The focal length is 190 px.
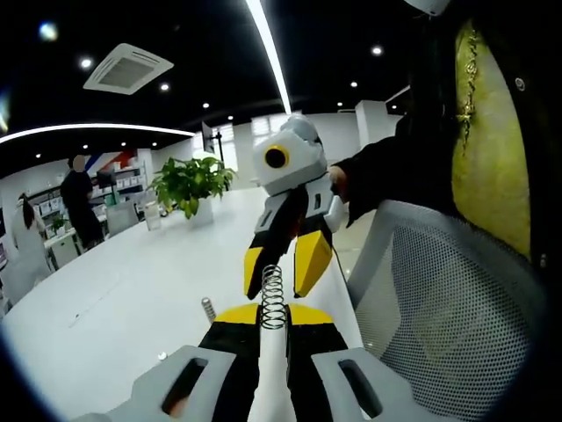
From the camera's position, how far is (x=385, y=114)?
12.715 feet

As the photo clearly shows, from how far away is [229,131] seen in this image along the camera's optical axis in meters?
5.235

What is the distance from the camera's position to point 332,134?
16.005 ft

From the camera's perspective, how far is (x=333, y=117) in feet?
15.744

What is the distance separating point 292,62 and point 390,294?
12.389ft

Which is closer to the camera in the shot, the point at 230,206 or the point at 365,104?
the point at 230,206

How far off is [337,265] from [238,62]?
3565 mm

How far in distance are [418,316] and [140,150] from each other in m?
7.258

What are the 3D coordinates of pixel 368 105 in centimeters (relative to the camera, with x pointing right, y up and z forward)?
(245.5, 300.4, 386.6)

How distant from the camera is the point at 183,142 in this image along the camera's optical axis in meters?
5.502

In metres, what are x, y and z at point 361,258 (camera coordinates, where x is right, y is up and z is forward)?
(0.153, -0.072, 0.305)

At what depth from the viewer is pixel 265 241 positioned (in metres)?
0.175

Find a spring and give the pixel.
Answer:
[273, 294]

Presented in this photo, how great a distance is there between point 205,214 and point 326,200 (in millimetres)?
727

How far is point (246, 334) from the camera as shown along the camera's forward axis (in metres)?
0.070

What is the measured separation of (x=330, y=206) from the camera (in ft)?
0.533

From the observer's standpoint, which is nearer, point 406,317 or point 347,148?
point 406,317

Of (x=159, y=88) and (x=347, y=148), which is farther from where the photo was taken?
(x=347, y=148)
